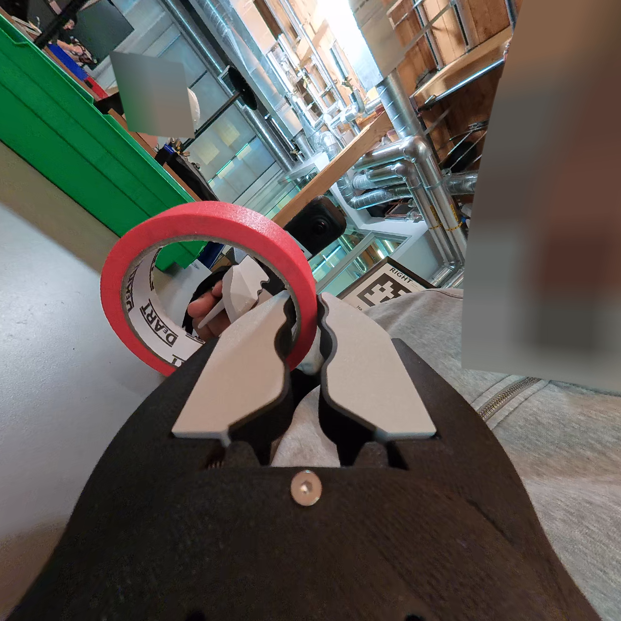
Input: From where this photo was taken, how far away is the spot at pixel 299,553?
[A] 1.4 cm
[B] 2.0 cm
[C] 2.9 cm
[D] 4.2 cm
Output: [D]
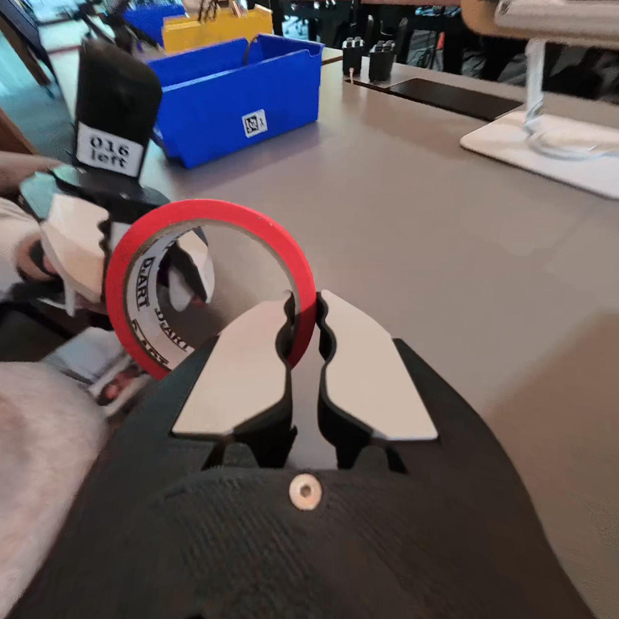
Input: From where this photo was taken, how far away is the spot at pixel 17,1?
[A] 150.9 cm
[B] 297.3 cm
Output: [A]
